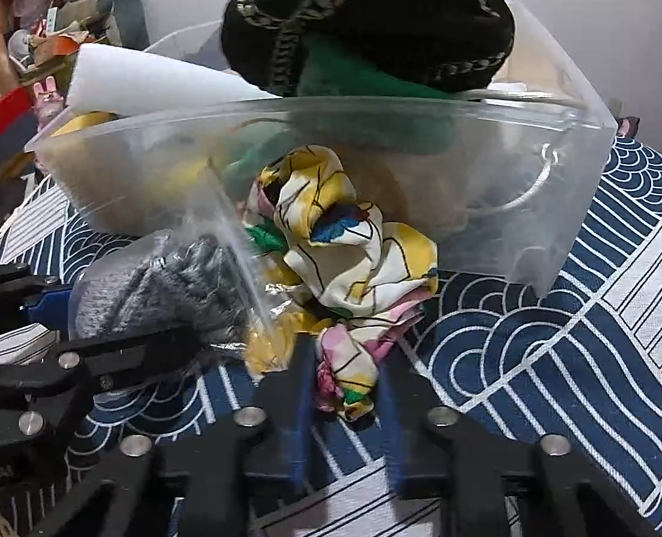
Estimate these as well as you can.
The surface at 626,317 farther than the surface at 524,149 by? Answer: 0.023 metres
Is the surface at 170,6 or is the surface at 625,385 the farther one from the camera? Answer: the surface at 170,6
Hey, which is nearer the camera, the surface at 127,318 or the surface at 560,184? Answer: the surface at 560,184
Find the distance between the surface at 560,184 and the surface at 127,318. Answer: 0.147 metres
